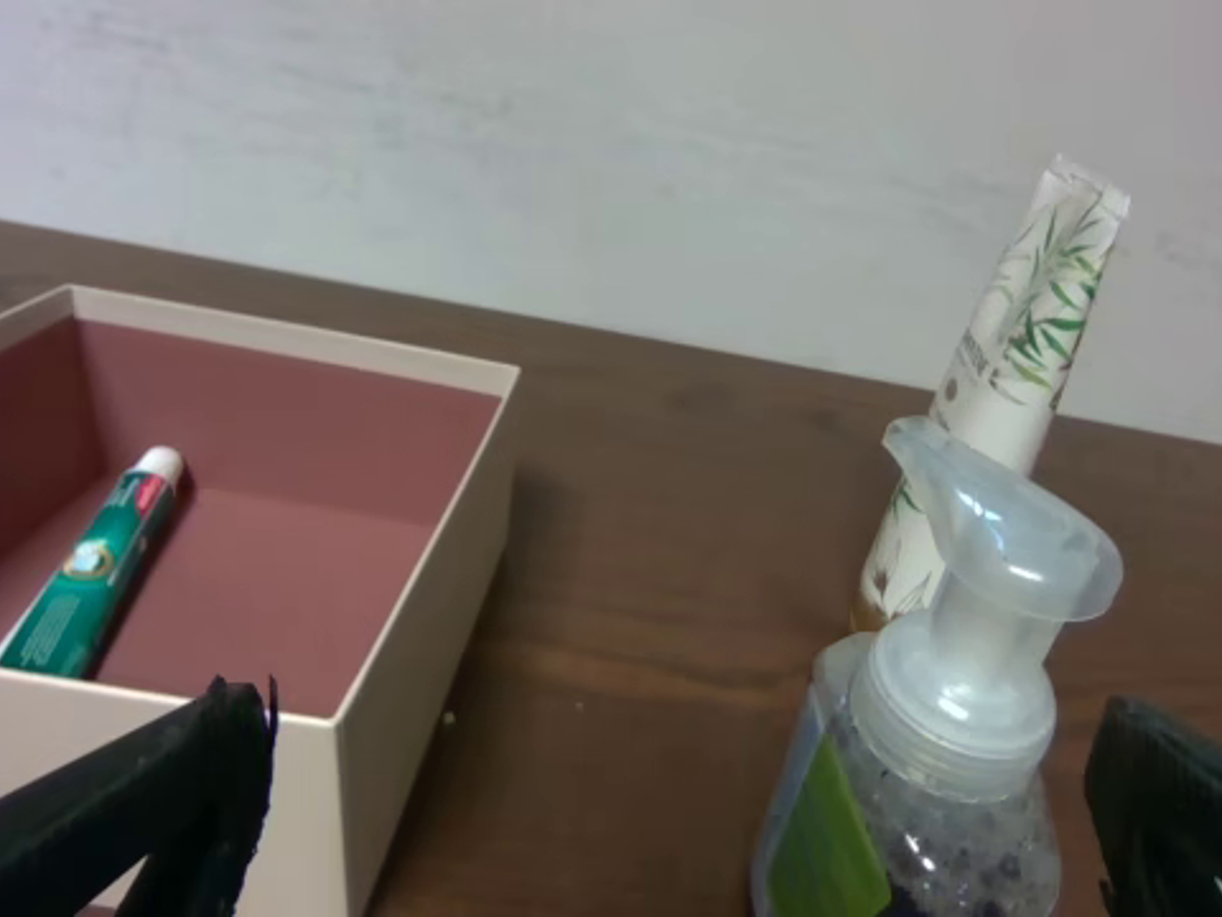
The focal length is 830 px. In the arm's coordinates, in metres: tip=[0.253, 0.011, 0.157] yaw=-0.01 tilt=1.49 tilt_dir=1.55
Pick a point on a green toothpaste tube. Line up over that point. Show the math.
Green toothpaste tube: pixel (54, 640)
Going straight down, the gripper lands: below the image
Offset right in the image ≈ -0.196 m
Offset up in the image ≈ 0.143 m
Image right, in the arm's axes = (cos(yaw), sin(yaw)) = (cos(-0.01), sin(-0.01)) = (1.000, -0.010)
Image up, in the arm's axes = (-sin(yaw), cos(yaw)) = (0.010, 1.000)
Move = offset right · image right + offset up · image up = -0.196 · (1.000, -0.010) + 0.143 · (0.010, 1.000) = (-0.195, 0.145) m
New position = tip + move = (0.253, 0.011) + (-0.195, 0.145) = (0.058, 0.156) m
Distance to move = √((-0.195)² + 0.145²) = 0.243 m
Lined up before moving (within 0.02 m)? 0.243 ≥ 0.02, so no
